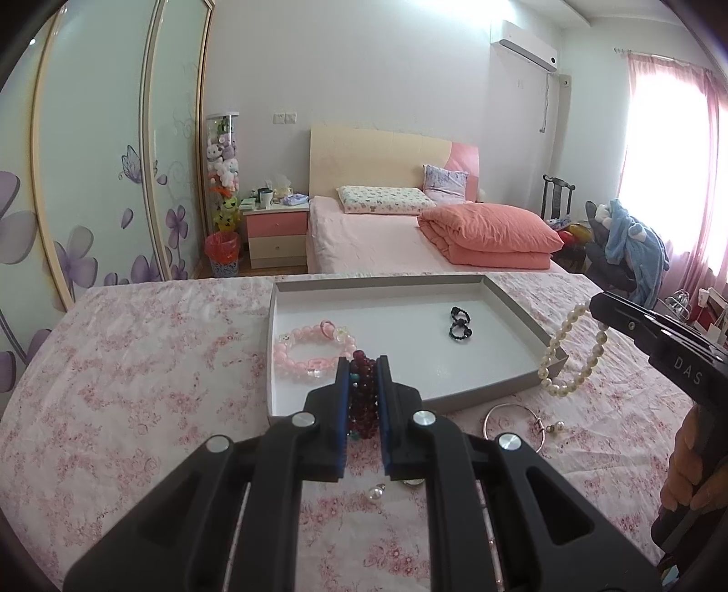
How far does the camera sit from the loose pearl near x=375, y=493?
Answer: About 167 millimetres from the camera.
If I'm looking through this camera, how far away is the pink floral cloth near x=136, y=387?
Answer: About 216 millimetres.
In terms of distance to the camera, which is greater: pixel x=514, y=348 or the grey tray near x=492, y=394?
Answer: Pixel x=514, y=348, it's more distant.
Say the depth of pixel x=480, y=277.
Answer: I'd estimate 427 millimetres.
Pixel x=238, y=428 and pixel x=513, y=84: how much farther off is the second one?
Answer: Estimated 1660 millimetres.
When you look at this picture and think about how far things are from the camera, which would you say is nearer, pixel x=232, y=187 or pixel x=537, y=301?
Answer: I'd say pixel x=537, y=301.
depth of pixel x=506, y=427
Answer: Roughly 225 millimetres.
